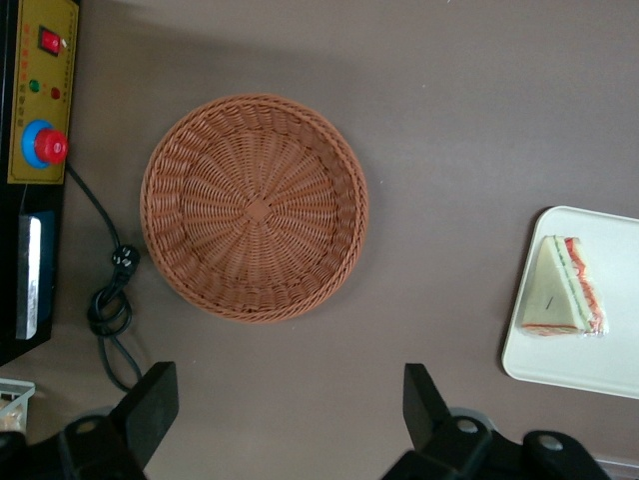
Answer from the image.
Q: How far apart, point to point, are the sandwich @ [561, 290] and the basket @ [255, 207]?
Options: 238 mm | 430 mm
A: 430 mm
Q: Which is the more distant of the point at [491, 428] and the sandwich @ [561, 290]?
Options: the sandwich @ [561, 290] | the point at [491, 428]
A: the sandwich @ [561, 290]
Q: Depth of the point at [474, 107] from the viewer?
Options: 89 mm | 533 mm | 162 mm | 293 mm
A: 533 mm
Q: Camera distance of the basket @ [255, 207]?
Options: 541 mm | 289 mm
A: 541 mm
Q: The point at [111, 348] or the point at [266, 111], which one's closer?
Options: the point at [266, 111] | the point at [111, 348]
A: the point at [266, 111]
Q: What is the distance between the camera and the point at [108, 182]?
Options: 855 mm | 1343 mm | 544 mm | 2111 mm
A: 544 mm
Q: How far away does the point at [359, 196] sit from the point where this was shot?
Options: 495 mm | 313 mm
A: 495 mm
